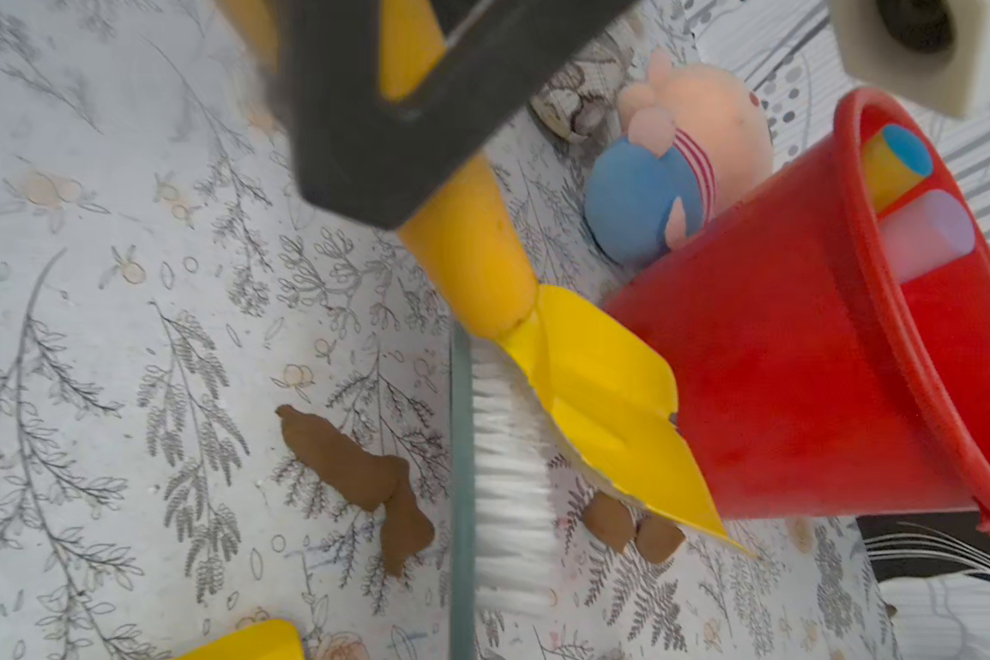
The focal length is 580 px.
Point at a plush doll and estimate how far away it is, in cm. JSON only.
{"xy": [687, 158], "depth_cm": 37.9}
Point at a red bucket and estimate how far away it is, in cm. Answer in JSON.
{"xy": [859, 387], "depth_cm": 24.2}
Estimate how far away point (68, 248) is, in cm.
22.3
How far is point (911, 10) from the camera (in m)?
0.102
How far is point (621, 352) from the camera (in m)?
0.167
